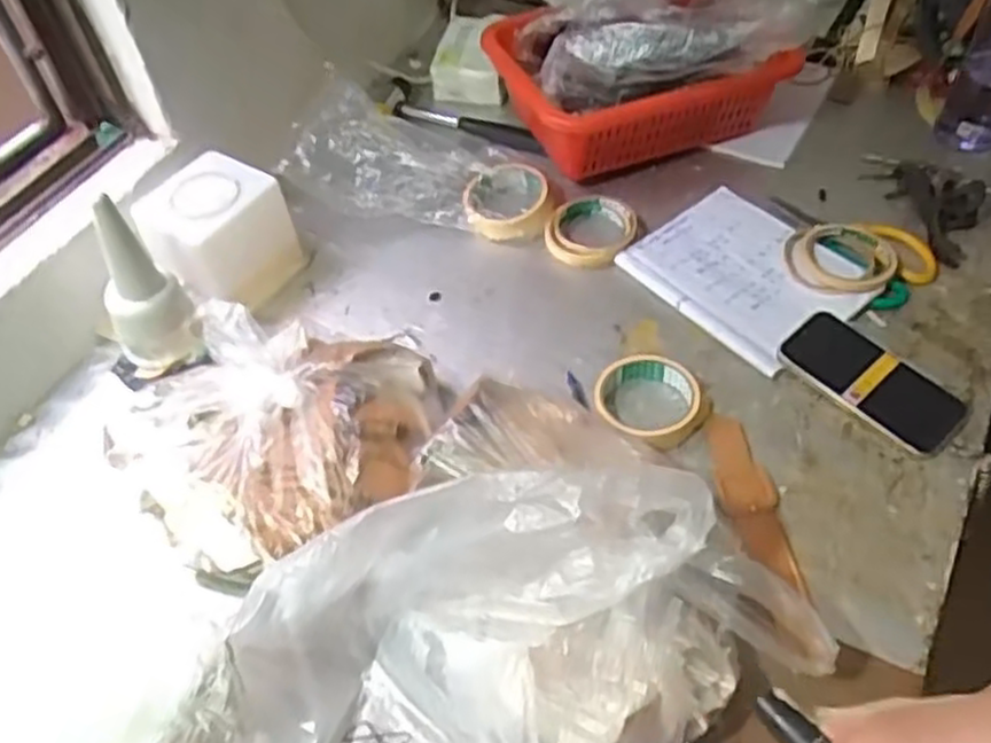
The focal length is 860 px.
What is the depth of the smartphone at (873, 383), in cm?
77.2
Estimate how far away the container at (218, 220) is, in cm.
87.4
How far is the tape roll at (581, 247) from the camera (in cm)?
91.4
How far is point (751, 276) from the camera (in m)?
0.860
